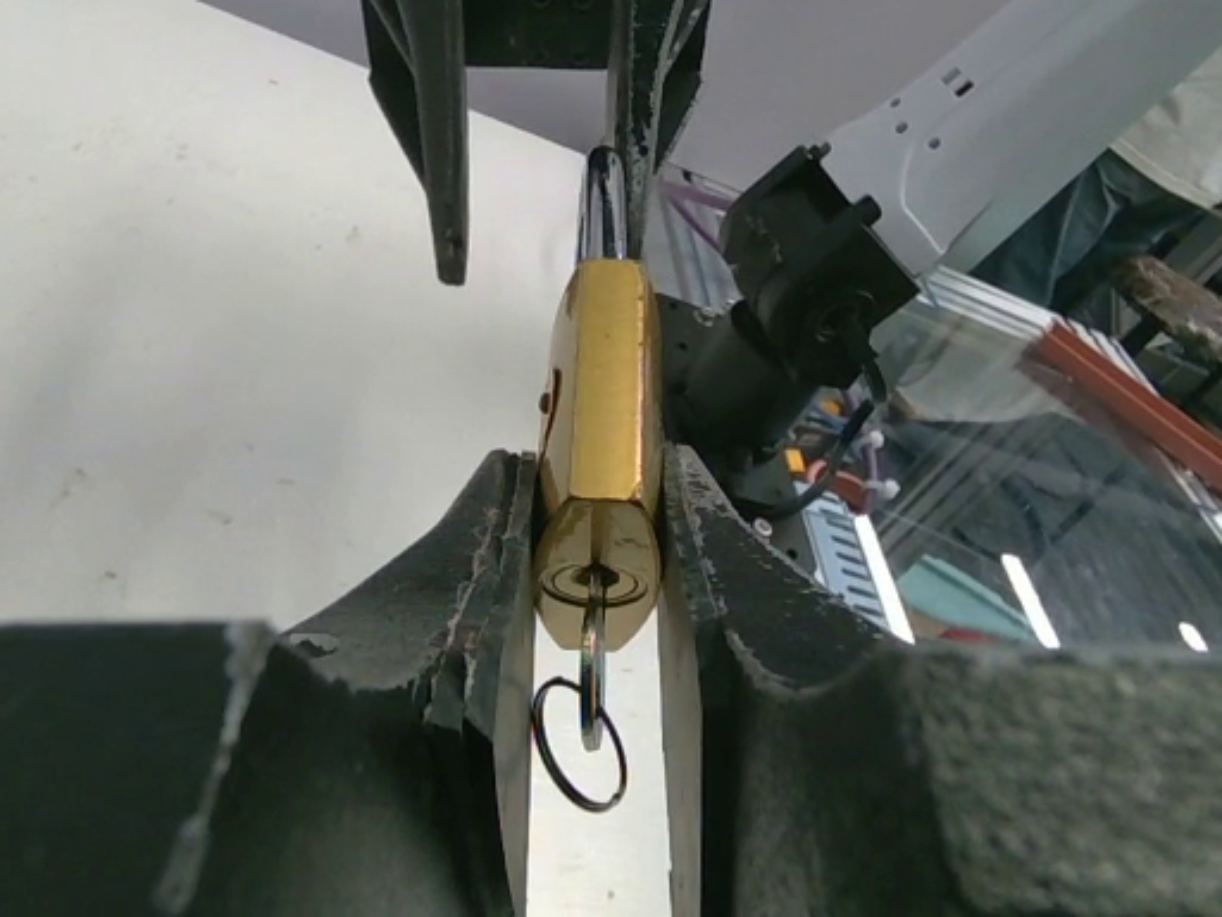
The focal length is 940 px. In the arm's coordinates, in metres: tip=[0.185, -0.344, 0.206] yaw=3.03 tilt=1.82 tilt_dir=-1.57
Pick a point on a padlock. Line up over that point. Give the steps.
Padlock: at (606, 394)
Going straight down, the gripper lands: below the picture
Offset right in the picture ≈ -0.010 m
Offset up in the picture ≈ -0.017 m (measured in the arm's xy plane; from this camera angle, the point appears above the landing spot)
Picture right, in the arm's axes = (cos(yaw), sin(yaw)) = (cos(3.03), sin(3.03)) = (-0.994, 0.111)
Picture up, in the arm's axes = (-sin(yaw), cos(yaw)) = (-0.111, -0.994)
Move = offset right × picture right + offset up × picture up = -0.010 × (-0.994, 0.111) + (-0.017) × (-0.111, -0.994) = (0.012, 0.016) m
Goal = tip + move = (0.185, -0.344) + (0.012, 0.016) = (0.197, -0.328) m
Length of the move = √(0.012² + 0.016²) = 0.02000 m
Lined up before moving (within 0.02 m)? 0.02000 ≥ 0.02, so no
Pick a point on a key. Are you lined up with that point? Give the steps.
Key: at (591, 644)
Going straight down, the gripper lands: below the picture
Offset right in the picture ≈ 0.000 m
Offset up in the picture ≈ -0.034 m (measured in the arm's xy plane; from this camera angle, the point appears above the landing spot)
Picture right, in the arm's axes = (cos(yaw), sin(yaw)) = (cos(3.03), sin(3.03)) = (-0.994, 0.111)
Picture up, in the arm's axes = (-sin(yaw), cos(yaw)) = (-0.111, -0.994)
Move = offset right × picture right + offset up × picture up = 0.000 × (-0.994, 0.111) + (-0.034) × (-0.111, -0.994) = (0.004, 0.034) m
Goal = tip + move = (0.185, -0.344) + (0.004, 0.034) = (0.189, -0.310) m
Length of the move = √(0.004² + 0.034²) = 0.034 m
Lined up (within 0.02 m)? 0.034 ≥ 0.02, so no
